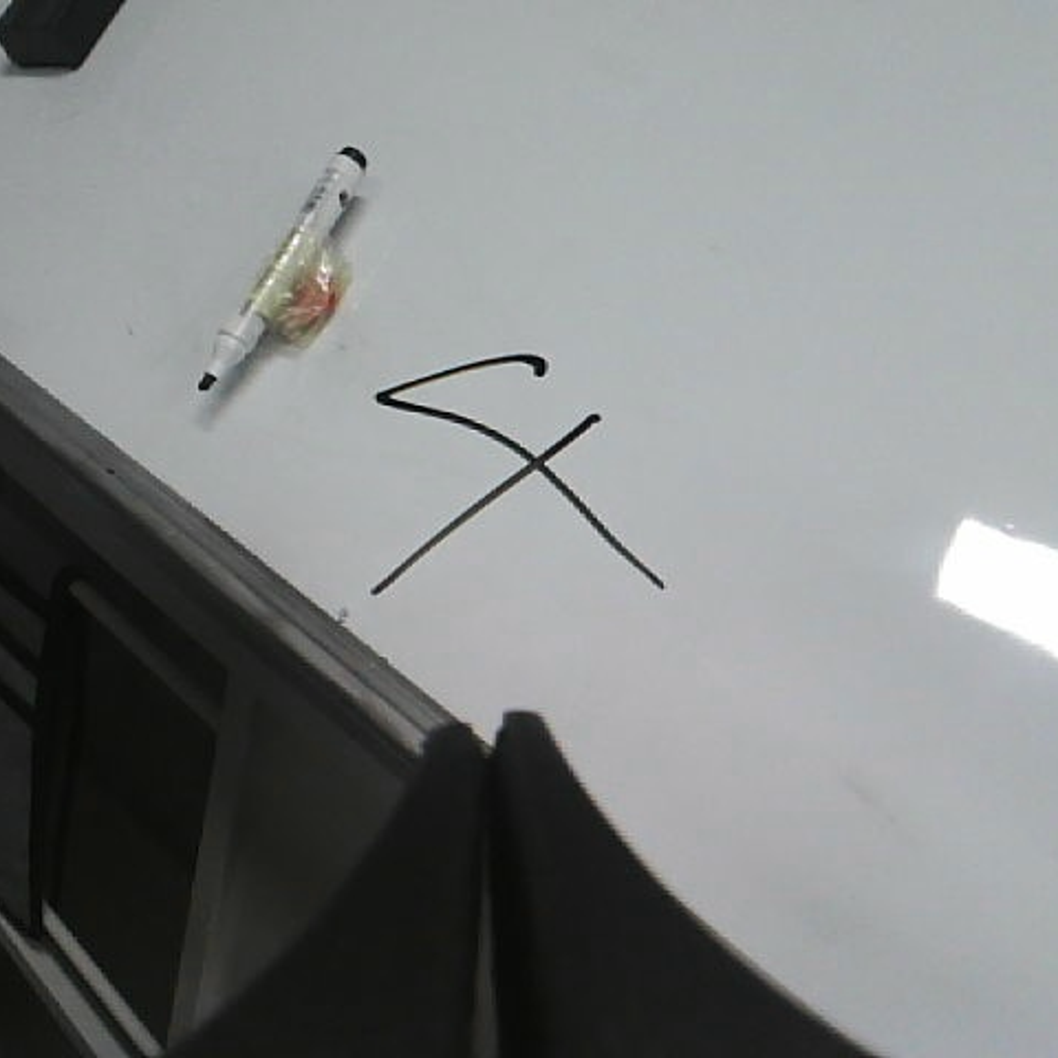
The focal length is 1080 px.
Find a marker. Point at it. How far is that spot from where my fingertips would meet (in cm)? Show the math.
Where the fingertips would meet: pixel (500, 799), depth ≈ 11.7 cm
Marker: pixel (331, 197), depth ≈ 47.9 cm
Ahead = object depth - fingertip depth = 47.9 - 11.7 = 36.2 cm
Right of the fingertips ≈ -7.3 cm
Down from the fingertips ≈ -16.9 cm
Total distance = √(ahead² + right² + down²) = √(36.2² + (-7.3)² + (-16.9)²) = 40.6 cm
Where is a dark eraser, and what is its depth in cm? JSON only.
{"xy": [40, 42], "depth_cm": 61.9}
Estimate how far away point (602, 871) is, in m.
0.08
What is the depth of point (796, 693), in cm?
33.4
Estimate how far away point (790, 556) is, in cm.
35.6
